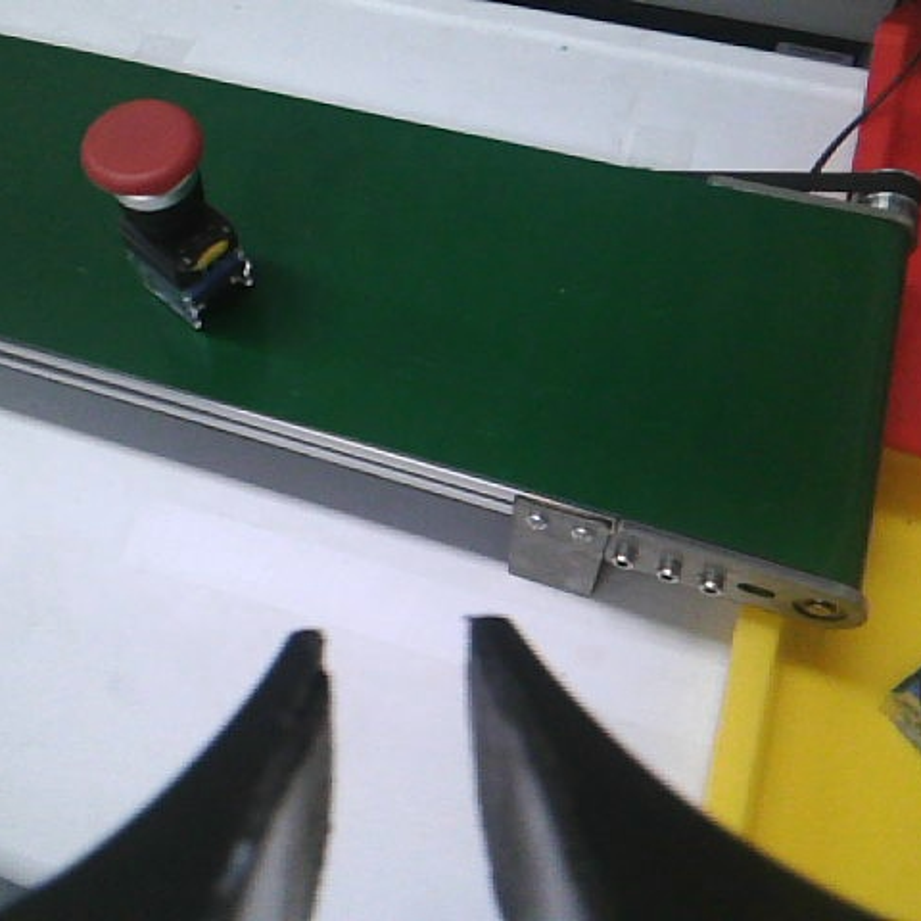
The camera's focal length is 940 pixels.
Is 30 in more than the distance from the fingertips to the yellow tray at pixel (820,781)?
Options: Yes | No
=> Yes
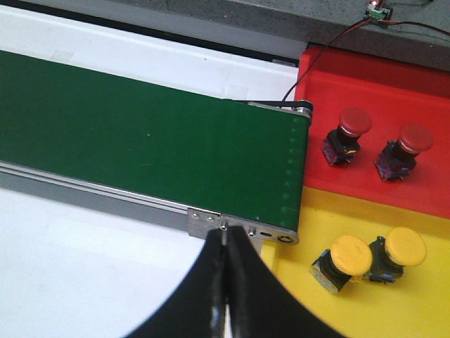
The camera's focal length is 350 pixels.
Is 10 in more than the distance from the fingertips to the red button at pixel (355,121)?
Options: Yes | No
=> No
